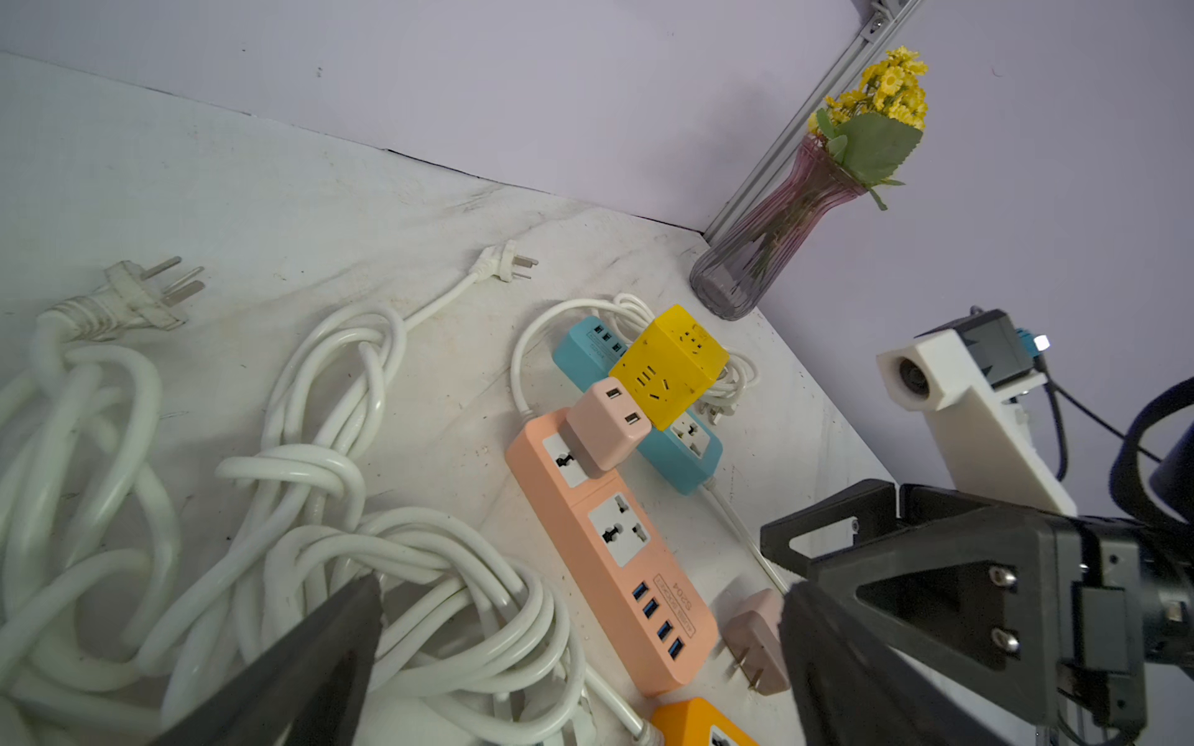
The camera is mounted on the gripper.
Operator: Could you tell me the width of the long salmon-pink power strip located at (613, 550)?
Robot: approx. 0.057 meters
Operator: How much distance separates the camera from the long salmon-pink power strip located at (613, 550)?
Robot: approx. 0.243 meters
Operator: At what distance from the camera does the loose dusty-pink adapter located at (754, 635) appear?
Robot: approx. 0.264 meters
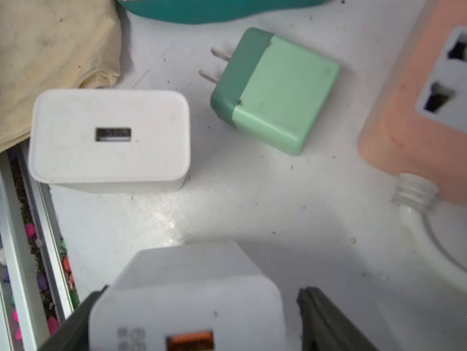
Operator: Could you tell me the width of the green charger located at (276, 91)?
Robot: approx. 0.044 meters
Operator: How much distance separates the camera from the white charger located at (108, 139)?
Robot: approx. 0.094 meters
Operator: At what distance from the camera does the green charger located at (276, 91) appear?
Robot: approx. 0.116 meters
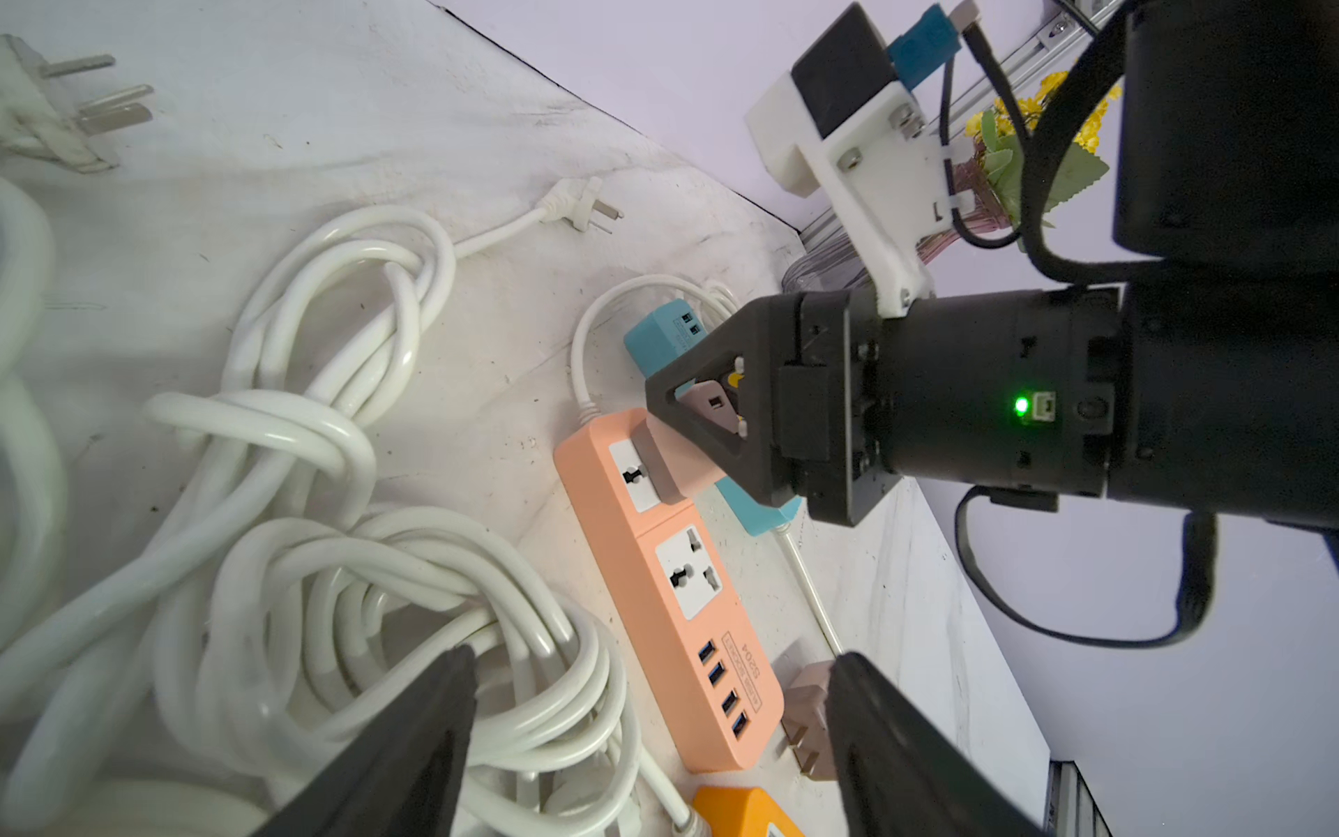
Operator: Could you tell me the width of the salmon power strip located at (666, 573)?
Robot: approx. 0.056 meters
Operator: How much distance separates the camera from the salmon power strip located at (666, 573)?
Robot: approx. 0.218 meters
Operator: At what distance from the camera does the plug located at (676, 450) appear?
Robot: approx. 0.222 meters
